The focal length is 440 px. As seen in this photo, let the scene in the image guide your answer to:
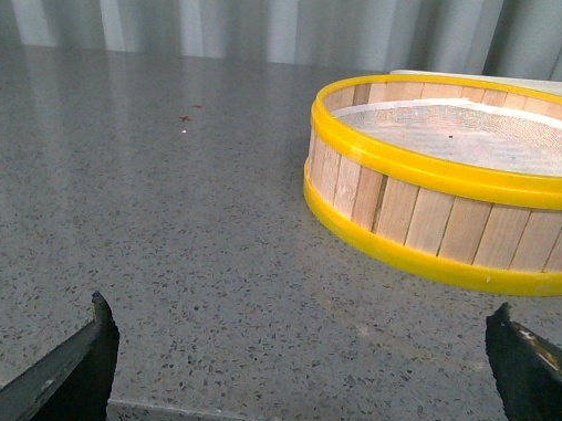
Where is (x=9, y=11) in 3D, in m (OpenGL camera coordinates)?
(-0.486, 0.356, -0.780)

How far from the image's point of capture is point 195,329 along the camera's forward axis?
0.197 metres

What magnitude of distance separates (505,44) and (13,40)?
0.870m

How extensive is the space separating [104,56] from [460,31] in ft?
1.941

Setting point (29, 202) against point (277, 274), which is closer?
point (277, 274)

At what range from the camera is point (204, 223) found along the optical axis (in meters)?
0.281

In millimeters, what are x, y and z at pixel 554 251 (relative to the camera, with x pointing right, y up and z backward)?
(138, -21, -227)

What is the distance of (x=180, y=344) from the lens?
0.189m

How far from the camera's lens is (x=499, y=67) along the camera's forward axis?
0.773 m

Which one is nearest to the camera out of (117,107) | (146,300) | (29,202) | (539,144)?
(146,300)

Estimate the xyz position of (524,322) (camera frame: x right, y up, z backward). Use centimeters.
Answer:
(12.1, -5.5, -22.0)

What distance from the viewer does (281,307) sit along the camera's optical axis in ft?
0.706

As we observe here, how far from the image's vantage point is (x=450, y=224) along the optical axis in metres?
0.228

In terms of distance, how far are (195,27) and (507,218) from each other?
66.5 centimetres

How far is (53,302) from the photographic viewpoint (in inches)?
8.08

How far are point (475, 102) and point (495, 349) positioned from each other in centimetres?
35.2

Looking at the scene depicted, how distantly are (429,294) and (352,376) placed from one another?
7.6 cm

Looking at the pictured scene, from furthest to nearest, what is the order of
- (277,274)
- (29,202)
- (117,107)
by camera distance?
(117,107), (29,202), (277,274)

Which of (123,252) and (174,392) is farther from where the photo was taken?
(123,252)

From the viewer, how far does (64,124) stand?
43.6 cm

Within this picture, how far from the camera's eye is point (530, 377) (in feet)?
0.281

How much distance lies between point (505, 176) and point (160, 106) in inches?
15.62

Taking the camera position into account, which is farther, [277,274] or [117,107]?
[117,107]
